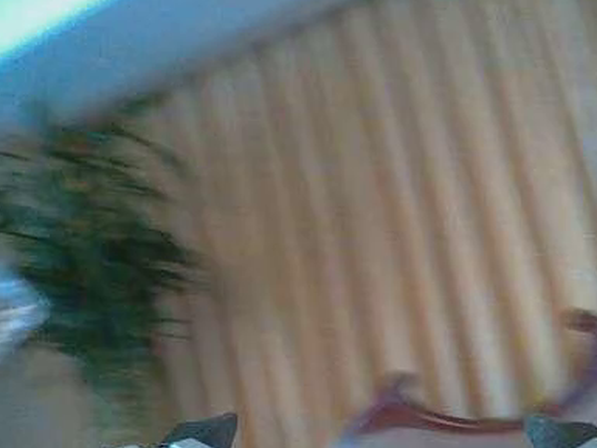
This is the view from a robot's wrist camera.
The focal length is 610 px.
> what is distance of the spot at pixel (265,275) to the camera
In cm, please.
249.2 centimeters
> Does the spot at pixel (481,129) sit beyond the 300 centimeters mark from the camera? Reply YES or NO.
NO
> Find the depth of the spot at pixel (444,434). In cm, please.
168.0 centimeters
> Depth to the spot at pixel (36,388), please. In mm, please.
2585 millimeters
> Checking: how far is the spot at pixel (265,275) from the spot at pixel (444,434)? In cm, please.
105.9 centimeters
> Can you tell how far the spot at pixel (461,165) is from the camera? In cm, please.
224.7 centimeters
